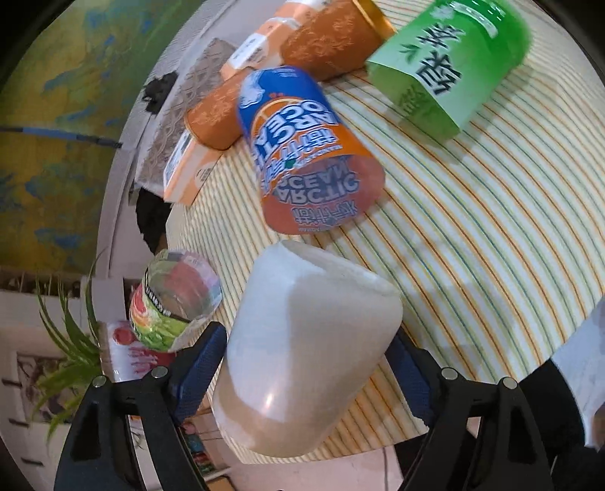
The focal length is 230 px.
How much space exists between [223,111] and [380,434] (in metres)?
0.297

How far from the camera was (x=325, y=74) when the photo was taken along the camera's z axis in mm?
144

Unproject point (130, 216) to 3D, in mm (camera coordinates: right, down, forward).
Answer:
(-1453, -383, 1540)

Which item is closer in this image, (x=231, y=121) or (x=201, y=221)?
(x=231, y=121)

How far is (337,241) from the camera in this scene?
0.492 ft

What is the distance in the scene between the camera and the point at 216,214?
252 mm

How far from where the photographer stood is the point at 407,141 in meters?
0.122

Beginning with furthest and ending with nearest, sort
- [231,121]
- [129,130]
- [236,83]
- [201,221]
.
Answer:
1. [129,130]
2. [201,221]
3. [231,121]
4. [236,83]

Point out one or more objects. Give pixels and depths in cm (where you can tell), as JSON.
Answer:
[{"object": "white cup", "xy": [306, 351], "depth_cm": 7.8}, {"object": "green carton", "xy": [450, 64]}, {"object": "striped tablecloth", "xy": [473, 241], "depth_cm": 9.7}]

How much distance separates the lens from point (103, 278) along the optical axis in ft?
5.850

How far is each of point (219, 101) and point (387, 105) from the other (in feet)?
0.517

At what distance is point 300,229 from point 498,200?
0.386 feet

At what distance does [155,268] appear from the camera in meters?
0.186

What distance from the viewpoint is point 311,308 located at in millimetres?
76

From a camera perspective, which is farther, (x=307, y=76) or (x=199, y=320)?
(x=199, y=320)

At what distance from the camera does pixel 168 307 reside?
17.0 cm

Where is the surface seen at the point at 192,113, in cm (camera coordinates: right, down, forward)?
(-11.8, -15.8, 19.0)

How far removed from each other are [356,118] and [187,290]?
0.208 m
